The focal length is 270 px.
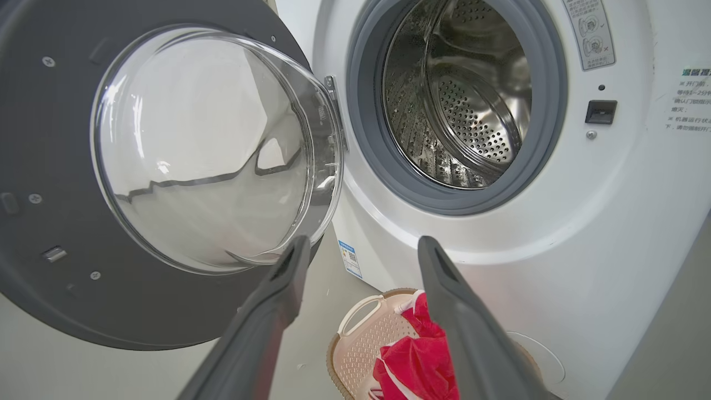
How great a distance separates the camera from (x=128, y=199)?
24.3cm

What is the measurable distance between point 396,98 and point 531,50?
418 mm

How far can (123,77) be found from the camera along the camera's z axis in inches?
9.28

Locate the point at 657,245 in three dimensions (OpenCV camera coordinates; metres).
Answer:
(0.293, 0.046, 0.248)

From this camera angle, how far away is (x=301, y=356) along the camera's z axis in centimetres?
60.8

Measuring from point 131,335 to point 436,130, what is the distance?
2.401 ft

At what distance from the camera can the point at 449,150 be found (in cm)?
75.2

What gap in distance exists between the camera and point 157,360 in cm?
66.2

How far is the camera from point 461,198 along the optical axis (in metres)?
0.42

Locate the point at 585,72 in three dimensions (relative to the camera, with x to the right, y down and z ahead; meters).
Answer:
(0.219, -0.119, 0.248)

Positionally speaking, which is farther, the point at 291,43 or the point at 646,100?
the point at 291,43

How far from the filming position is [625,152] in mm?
245

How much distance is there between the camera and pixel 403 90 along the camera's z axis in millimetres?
683

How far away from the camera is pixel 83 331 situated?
0.22 meters

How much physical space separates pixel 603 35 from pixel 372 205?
0.42 meters

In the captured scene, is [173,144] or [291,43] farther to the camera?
[291,43]

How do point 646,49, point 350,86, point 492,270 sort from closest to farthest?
point 646,49 → point 492,270 → point 350,86

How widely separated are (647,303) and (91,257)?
53.9cm

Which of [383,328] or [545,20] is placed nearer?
[545,20]

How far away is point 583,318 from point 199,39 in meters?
0.56

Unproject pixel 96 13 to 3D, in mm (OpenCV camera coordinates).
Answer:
(-217, -157, 218)

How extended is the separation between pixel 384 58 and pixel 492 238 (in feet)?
1.14

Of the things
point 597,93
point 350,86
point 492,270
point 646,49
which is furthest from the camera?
point 350,86
